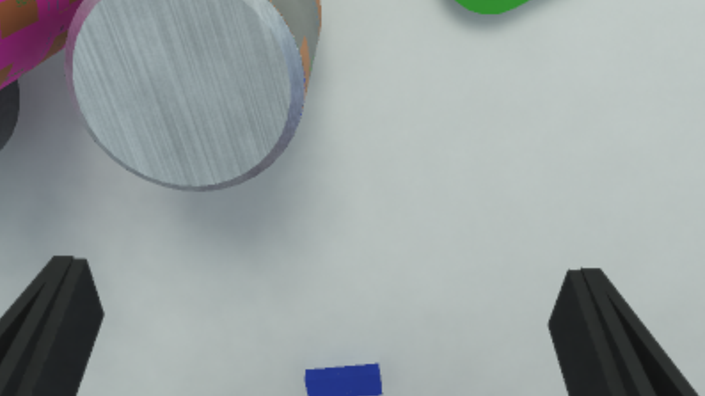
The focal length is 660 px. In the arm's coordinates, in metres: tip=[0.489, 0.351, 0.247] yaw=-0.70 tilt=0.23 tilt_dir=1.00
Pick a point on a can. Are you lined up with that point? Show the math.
Can: at (198, 57)
Spot straight below the gripper: (348, 9)
Error right in the image ≈ -0.043 m
Error up in the image ≈ 0.007 m (measured parallel to the ground, though from here the point appears below the landing spot)
Image right, in the arm's axes = (cos(yaw), sin(yaw)) = (cos(-0.70), sin(-0.70)) = (0.765, -0.644)
Image up, in the arm's axes = (-sin(yaw), cos(yaw)) = (0.644, 0.765)
Move = error right × image right + error up × image up = -0.043 × (0.765, -0.644) + 0.007 × (0.644, 0.765) = (-0.028, 0.033) m
Goal = tip + move = (0.489, 0.351) + (-0.028, 0.033) = (0.461, 0.384) m
Length of the move = √((-0.028)² + 0.033²) = 0.043 m
Lined up (within 0.02 m)? 0.043 ≥ 0.02, so no
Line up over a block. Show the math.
Block: at (343, 382)
Spot straight below the gripper: (348, 9)
Error right in the image ≈ 0.006 m
Error up in the image ≈ -0.211 m
Image right, in the arm's axes = (cos(yaw), sin(yaw)) = (cos(-0.70), sin(-0.70)) = (0.765, -0.644)
Image up, in the arm's axes = (-sin(yaw), cos(yaw)) = (0.644, 0.765)
Move = error right × image right + error up × image up = 0.006 × (0.765, -0.644) + (-0.211) × (0.644, 0.765) = (-0.131, -0.165) m
Goal = tip + move = (0.489, 0.351) + (-0.131, -0.165) = (0.358, 0.186) m
Length of the move = √((-0.131)² + (-0.165)²) = 0.211 m
Lined up to begin with (within 0.02 m)? 0.211 ≥ 0.02, so no
